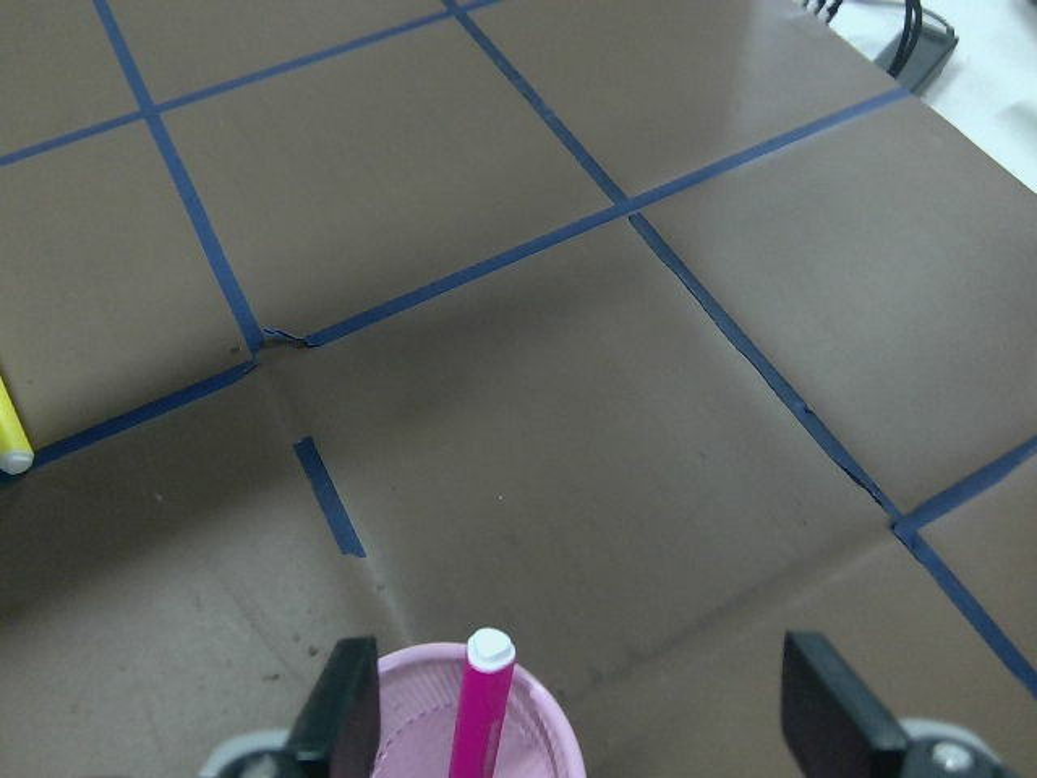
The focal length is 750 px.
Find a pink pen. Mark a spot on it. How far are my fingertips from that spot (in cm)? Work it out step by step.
Where the fingertips would meet: at (578, 665), depth ≈ 16.0 cm
Pink pen: at (491, 652), depth ≈ 22.8 cm
Forward = object depth − fingertip depth = 22.8 − 16.0 = 6.8 cm
Right of the fingertips ≈ -2.2 cm
Down from the fingertips ≈ 2.2 cm
Straight-line distance = √(forward² + right² + down²) = √(6.8² + (-2.2)² + 2.2²) = 7.5 cm
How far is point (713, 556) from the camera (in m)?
0.359
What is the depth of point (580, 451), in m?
0.387
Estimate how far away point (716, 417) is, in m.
0.397
